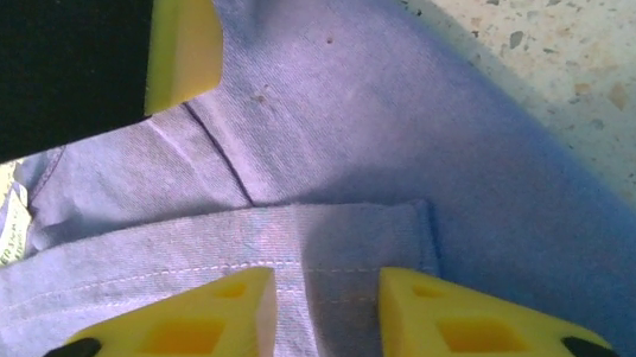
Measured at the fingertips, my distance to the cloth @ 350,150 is 3 centimetres.
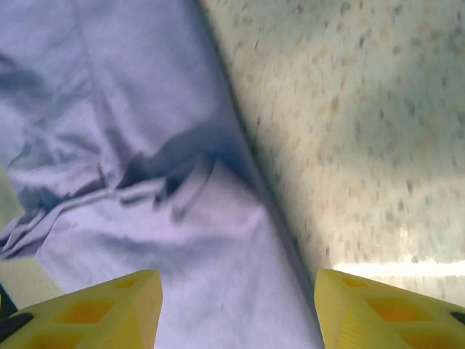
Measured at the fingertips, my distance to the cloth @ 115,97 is 13 centimetres.
